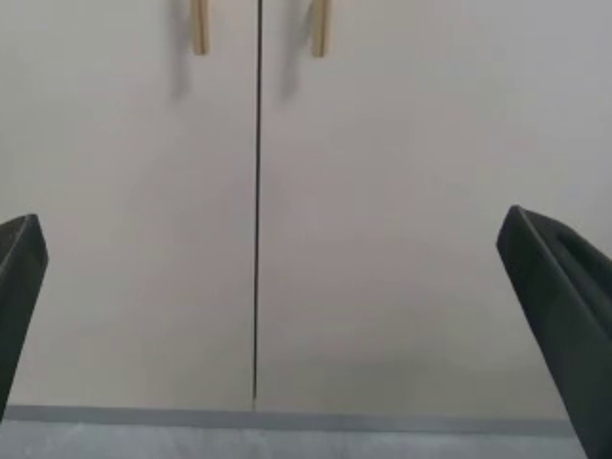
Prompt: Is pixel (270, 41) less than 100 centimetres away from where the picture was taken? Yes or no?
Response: Yes

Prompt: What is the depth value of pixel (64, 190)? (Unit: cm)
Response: 52.2 centimetres

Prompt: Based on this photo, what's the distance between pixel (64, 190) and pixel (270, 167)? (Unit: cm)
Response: 18.0 centimetres

